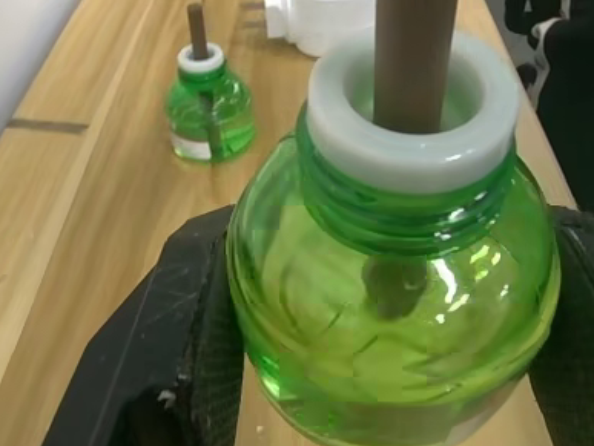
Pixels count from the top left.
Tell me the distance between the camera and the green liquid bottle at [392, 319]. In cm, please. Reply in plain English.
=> It's about 6.8 centimeters away.
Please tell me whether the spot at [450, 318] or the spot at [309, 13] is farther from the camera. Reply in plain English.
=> The spot at [309, 13].
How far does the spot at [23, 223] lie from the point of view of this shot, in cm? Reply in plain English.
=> Roughly 28.8 centimeters.
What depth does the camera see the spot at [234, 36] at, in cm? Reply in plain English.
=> Maybe 38.9 centimeters.
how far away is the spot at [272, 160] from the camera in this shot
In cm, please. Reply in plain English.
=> Around 7.5 centimeters.
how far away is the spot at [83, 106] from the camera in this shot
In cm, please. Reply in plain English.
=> Estimated at 34.8 centimeters.
